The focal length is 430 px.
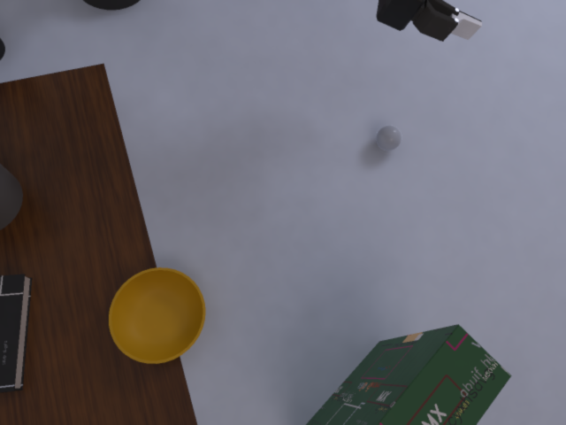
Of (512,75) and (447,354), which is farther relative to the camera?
(512,75)

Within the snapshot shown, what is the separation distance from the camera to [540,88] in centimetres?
69.0

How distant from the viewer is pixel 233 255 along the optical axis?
53.6 cm

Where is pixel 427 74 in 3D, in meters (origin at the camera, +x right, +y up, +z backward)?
(0.226, 0.215, -0.672)

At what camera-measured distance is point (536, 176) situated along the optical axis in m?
0.630

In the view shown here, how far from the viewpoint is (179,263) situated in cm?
52.4

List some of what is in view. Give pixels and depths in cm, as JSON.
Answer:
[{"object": "bowl", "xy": [156, 315], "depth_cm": 49.5}, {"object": "ball", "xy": [388, 137], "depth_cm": 58.5}]

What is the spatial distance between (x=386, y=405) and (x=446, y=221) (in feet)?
1.083

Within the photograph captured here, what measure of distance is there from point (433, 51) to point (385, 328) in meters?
0.447

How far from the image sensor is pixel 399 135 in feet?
1.929

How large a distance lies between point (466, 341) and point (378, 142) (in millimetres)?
327

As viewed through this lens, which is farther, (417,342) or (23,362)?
(23,362)

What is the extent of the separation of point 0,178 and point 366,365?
0.455m

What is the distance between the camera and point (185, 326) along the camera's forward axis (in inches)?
19.42

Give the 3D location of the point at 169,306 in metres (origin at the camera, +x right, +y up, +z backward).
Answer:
(-0.132, -0.110, -0.500)

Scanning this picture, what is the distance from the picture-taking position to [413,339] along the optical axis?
40.7 cm

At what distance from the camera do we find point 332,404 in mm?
457

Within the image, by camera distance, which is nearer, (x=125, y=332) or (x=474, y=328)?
(x=125, y=332)
